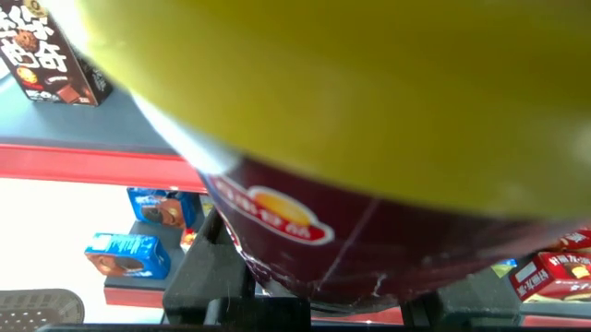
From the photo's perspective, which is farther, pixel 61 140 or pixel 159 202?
pixel 159 202

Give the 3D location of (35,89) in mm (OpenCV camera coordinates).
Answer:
(-314, -95, 366)

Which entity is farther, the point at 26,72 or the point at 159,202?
the point at 159,202

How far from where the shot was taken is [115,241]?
0.599m

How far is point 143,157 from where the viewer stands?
32.9cm

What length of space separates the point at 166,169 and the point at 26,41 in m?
0.196

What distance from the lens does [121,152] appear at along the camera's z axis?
12.92 inches

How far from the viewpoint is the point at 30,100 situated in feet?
1.237

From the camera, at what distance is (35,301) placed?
265 millimetres

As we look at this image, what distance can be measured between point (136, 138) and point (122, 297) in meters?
0.463

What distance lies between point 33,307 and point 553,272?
802mm

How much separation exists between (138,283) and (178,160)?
1.438ft

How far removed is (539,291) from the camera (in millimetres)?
612

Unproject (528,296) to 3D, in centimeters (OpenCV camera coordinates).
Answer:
(48.3, 26.6, 63.1)

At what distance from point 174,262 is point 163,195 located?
14.6cm

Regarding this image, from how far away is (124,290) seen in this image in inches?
24.42

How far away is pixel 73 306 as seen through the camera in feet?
0.866

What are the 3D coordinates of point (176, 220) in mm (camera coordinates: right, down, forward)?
(-270, 118, 691)

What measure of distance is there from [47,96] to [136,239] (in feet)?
1.075

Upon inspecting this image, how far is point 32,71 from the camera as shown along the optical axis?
34.7 centimetres
